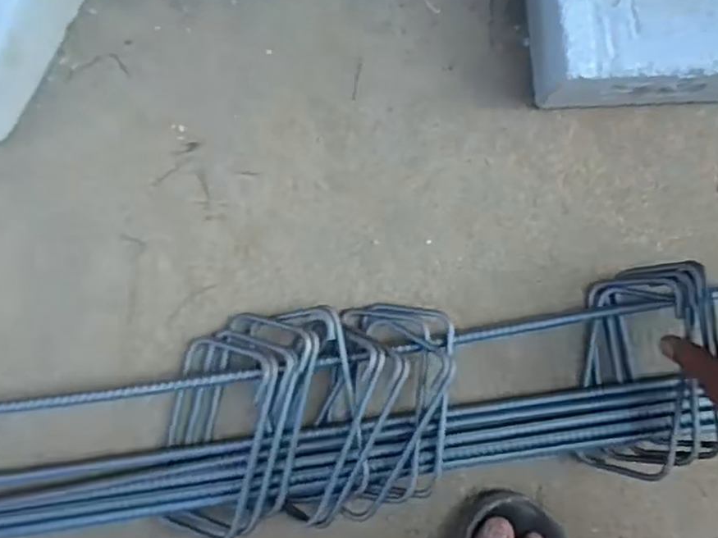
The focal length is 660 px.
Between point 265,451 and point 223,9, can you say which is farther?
point 223,9

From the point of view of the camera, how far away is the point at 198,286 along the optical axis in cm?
52.7

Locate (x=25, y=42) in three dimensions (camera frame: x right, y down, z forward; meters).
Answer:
(-0.239, -0.164, 0.494)

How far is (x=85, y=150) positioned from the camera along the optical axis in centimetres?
52.7

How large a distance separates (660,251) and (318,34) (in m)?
0.33

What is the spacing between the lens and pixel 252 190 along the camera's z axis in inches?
20.86

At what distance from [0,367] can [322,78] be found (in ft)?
1.10

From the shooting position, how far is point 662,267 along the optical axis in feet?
1.64

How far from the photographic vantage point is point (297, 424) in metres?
0.49

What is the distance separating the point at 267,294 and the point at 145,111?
0.565 feet

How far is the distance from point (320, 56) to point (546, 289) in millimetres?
264

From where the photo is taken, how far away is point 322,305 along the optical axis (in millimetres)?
528

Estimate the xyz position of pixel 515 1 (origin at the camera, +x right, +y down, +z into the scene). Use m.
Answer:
(0.131, -0.222, 0.540)

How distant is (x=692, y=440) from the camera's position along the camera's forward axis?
0.48 metres

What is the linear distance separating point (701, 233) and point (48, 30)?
54.3cm

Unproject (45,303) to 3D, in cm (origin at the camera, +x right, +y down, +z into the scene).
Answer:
(-23.8, 2.7, 52.3)

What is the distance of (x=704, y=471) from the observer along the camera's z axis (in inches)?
20.52

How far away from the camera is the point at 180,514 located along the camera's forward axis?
0.51 metres

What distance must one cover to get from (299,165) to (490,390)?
0.781ft
